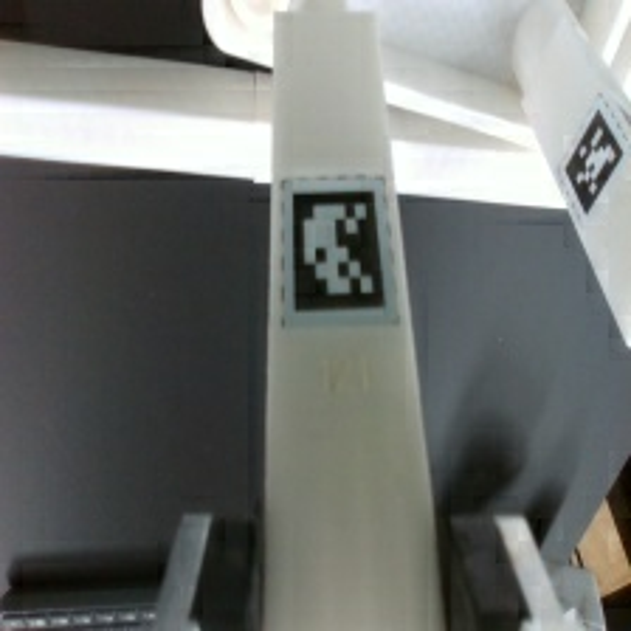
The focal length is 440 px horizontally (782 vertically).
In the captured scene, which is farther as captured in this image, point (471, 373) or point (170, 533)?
point (170, 533)

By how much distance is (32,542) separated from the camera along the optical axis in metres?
0.418

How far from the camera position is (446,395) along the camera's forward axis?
39.0cm

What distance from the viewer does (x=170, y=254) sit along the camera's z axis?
30.0 centimetres

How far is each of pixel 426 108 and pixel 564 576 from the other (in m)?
0.398

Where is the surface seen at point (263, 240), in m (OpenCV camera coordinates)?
(-0.039, -0.027, 0.303)

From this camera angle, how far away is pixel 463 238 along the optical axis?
1.046 feet

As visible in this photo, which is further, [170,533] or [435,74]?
[170,533]

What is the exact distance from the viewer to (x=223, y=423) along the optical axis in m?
0.377

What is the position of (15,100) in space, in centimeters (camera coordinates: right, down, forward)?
(-14.8, -5.8, 21.7)

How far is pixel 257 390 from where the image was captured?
364mm

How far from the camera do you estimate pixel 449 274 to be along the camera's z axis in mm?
332

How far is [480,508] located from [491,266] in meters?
0.199

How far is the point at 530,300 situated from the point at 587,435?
0.146 m

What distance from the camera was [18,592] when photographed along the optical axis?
0.448 metres

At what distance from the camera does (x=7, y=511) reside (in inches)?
15.56

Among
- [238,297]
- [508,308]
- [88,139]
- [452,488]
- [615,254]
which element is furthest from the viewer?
[452,488]

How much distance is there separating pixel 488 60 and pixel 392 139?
66 millimetres

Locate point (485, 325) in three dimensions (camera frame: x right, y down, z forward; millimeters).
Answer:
(133, 7, 358)

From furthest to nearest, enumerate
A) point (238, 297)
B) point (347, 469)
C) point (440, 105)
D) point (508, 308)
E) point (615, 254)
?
1. point (508, 308)
2. point (238, 297)
3. point (440, 105)
4. point (615, 254)
5. point (347, 469)

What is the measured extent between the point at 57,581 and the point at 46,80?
1.110 ft

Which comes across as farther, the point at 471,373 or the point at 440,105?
the point at 471,373

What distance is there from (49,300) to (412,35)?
257 millimetres
